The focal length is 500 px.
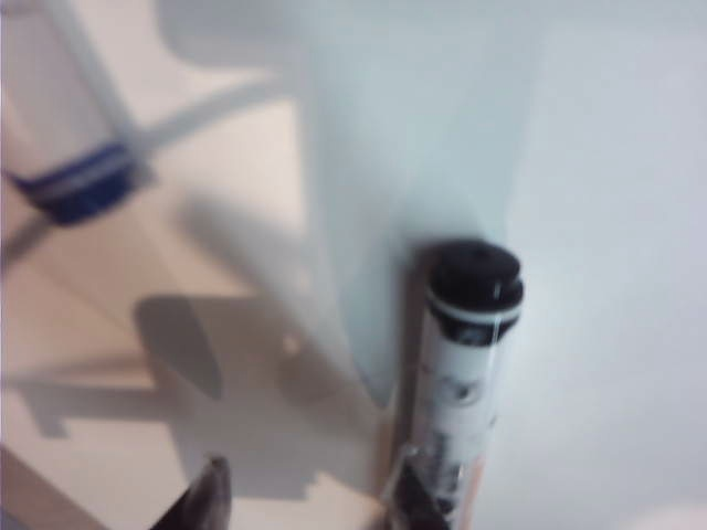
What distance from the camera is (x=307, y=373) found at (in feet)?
0.350

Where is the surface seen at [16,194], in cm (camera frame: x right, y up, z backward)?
(-5.9, 1.2, -8.7)

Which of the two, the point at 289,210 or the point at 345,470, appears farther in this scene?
the point at 345,470

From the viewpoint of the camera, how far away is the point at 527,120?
7.7 cm

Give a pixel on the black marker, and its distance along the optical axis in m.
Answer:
(468, 341), 0.082 m

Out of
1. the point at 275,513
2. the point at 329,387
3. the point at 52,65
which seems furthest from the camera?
the point at 275,513

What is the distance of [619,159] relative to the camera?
0.261 feet

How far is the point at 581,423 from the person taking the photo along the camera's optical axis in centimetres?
11.2

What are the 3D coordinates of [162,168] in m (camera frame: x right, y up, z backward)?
(-0.033, 0.016, -0.083)

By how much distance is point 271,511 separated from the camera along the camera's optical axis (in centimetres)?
13.5

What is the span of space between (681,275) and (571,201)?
26 mm

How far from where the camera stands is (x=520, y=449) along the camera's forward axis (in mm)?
118

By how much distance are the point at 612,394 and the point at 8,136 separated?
0.117 metres

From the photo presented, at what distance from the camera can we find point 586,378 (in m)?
0.105

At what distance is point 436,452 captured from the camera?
9.9 centimetres

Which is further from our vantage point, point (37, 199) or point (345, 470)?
point (345, 470)

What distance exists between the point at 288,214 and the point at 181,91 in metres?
0.025
